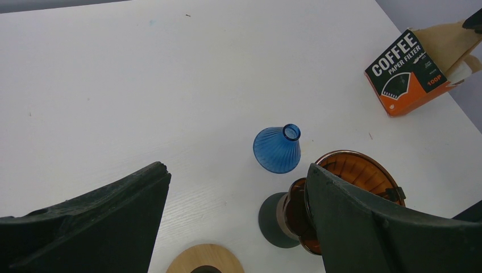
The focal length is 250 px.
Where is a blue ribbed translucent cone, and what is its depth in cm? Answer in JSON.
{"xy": [277, 150], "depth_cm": 42.8}
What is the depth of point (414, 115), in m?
0.583
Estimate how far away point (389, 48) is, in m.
0.535
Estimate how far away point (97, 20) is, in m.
0.518
